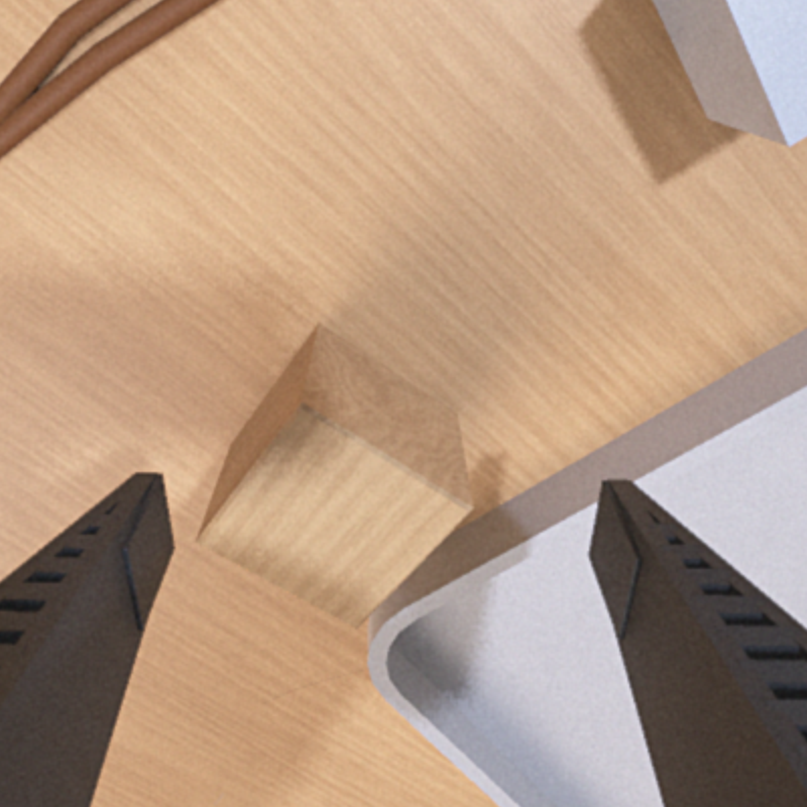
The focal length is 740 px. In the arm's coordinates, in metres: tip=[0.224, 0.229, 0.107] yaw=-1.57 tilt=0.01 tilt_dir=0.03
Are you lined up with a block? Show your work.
Block: at (339, 481)
Going straight down, the gripper lands at: (381, 490)
Error right in the image ≈ -0.008 m
Error up in the image ≈ 0.002 m
Image right, in the arm's axes = (cos(yaw), sin(yaw)) = (cos(-1.57), sin(-1.57)) = (0.001, -1.000)
Image up, in the arm's axes = (-sin(yaw), cos(yaw)) = (1.000, 0.001)
Move = error right × image right + error up × image up = -0.008 × (0.001, -1.000) + 0.002 × (1.000, 0.001) = (0.002, 0.008) m
New position = tip + move = (0.224, 0.229) + (0.002, 0.008) = (0.226, 0.237) m
Distance to move = √(0.002² + 0.008²) = 0.008 m
Lined up (within 0.02 m)? 0.008 < 0.02, so yes
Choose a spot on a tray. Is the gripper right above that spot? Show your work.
Tray: at (761, 505)
Going straight down, the gripper lands at: (381, 490)
Error right in the image ≈ 0.090 m
Error up in the image ≈ -0.027 m
Image right, in the arm's axes = (cos(yaw), sin(yaw)) = (cos(-1.57), sin(-1.57)) = (0.001, -1.000)
Image up, in the arm's axes = (-sin(yaw), cos(yaw)) = (1.000, 0.001)
Move = error right × image right + error up × image up = 0.090 × (0.001, -1.000) + (-0.027) × (1.000, 0.001) = (-0.027, -0.090) m
New position = tip + move = (0.224, 0.229) + (-0.027, -0.090) = (0.197, 0.139) m
Distance to move = √((-0.027)² + (-0.090)²) = 0.094 m
Lined up (within 0.02 m)? 0.094 ≥ 0.02, so no
